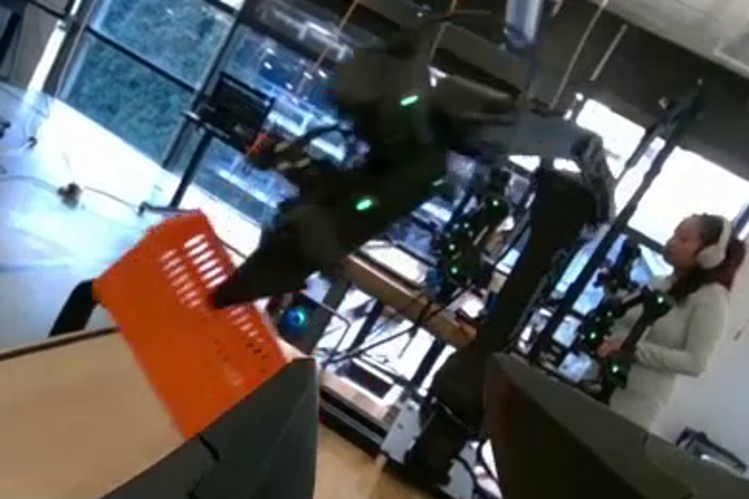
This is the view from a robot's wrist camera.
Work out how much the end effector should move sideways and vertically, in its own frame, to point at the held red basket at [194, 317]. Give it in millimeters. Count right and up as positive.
-124, -133
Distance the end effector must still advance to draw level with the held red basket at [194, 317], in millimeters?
333
